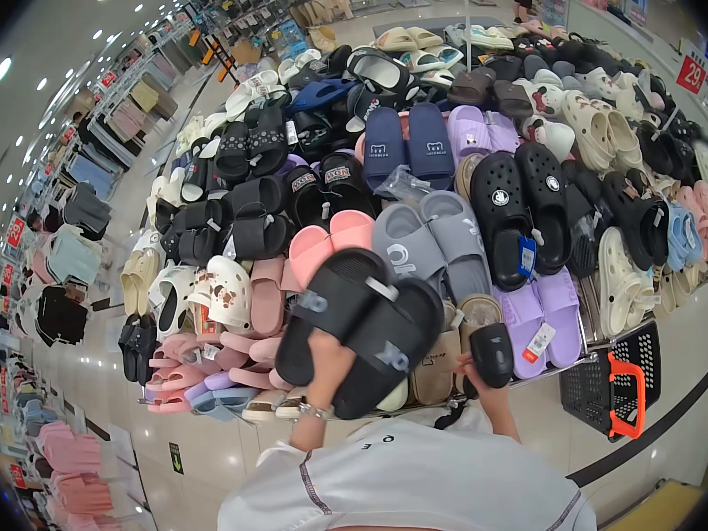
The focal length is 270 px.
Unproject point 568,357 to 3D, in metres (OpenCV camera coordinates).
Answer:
(0.478, 0.205, 0.439)

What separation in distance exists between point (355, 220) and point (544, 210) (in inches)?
15.84

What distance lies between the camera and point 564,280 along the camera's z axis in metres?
0.464

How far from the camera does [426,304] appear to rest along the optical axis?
39.4 cm

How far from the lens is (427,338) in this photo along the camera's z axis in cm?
39.4

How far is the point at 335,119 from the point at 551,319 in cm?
92.7

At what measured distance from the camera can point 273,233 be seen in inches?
24.57

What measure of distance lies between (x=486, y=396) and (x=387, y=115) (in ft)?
2.085

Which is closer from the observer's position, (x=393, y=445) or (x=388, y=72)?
(x=393, y=445)

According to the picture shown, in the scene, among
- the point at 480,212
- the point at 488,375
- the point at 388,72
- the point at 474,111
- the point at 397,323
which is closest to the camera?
the point at 488,375

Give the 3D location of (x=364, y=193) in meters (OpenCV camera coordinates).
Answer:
(0.027, -0.180, 0.663)

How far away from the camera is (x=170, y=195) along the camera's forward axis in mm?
907

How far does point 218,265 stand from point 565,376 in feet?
4.867

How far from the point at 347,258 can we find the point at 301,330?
13.6cm

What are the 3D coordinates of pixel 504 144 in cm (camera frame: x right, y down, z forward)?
(36.5, -29.3, 53.8)

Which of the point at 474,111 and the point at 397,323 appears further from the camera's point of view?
the point at 474,111

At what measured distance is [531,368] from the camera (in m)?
0.477

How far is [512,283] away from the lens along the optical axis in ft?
1.635

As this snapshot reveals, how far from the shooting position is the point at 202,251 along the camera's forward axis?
0.646 m

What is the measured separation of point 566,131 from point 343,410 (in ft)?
2.606

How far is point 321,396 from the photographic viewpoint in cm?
37.3

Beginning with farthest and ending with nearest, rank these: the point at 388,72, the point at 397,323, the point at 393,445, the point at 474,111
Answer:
the point at 388,72 > the point at 474,111 > the point at 397,323 > the point at 393,445

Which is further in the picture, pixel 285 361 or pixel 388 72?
pixel 388 72
